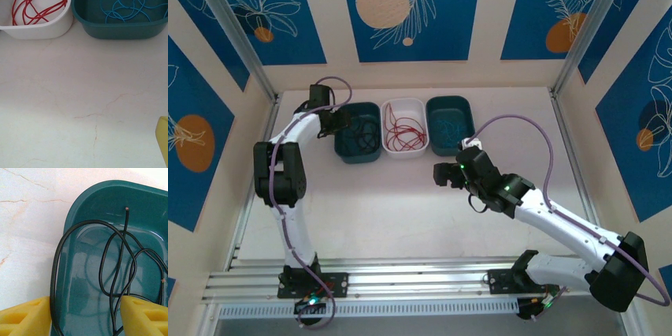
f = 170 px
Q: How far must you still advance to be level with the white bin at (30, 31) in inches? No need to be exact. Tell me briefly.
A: It's 9 inches.
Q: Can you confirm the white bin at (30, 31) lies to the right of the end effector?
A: no
